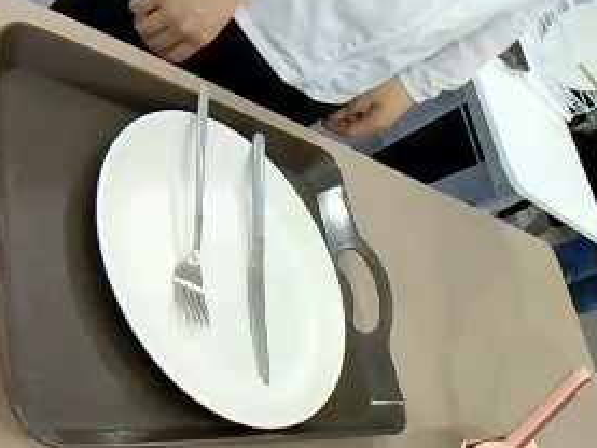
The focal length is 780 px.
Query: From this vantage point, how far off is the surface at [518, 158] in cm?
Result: ~143.2 cm
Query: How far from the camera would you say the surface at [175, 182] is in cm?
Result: ~58.0 cm
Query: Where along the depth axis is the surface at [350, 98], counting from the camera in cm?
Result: ~89.0 cm
